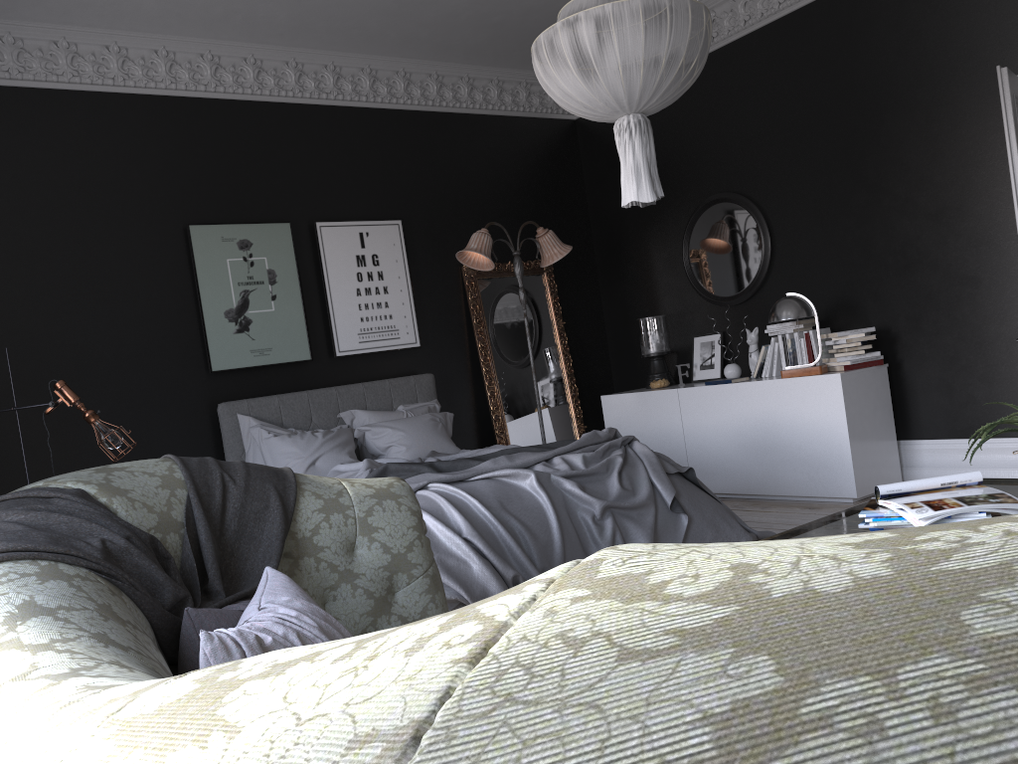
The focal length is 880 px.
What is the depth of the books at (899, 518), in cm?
265.5
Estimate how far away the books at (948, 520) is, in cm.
262.0
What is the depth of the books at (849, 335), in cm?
620.6
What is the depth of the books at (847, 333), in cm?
618.8
